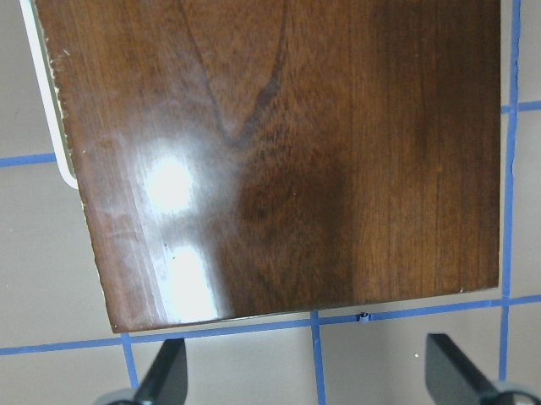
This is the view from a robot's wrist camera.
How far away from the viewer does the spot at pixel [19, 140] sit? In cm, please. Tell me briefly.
Its depth is about 44.1 centimeters.

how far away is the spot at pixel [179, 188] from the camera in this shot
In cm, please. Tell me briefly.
Roughly 24.0 centimeters.

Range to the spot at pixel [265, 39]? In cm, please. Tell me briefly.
Around 22.2 centimeters.

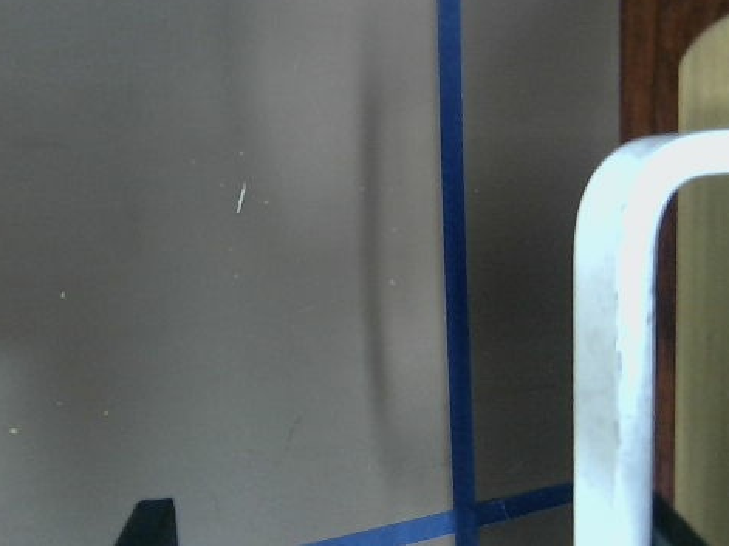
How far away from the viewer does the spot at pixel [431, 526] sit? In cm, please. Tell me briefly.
Its depth is about 29.2 centimeters.

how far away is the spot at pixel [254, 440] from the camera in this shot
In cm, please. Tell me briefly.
Roughly 25.8 centimeters.

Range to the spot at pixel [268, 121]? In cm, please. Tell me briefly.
Around 24.7 centimeters.

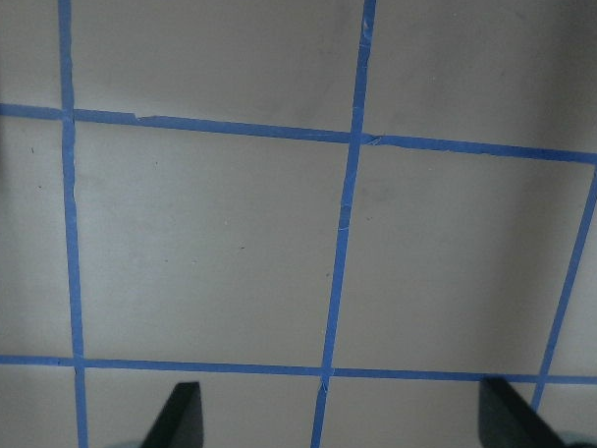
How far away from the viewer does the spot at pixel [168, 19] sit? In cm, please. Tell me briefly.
Its depth is about 37.1 centimeters.

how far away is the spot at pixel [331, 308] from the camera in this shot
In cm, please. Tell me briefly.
Roughly 45.3 centimeters.

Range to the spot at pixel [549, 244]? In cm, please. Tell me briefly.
Around 44.8 centimeters.

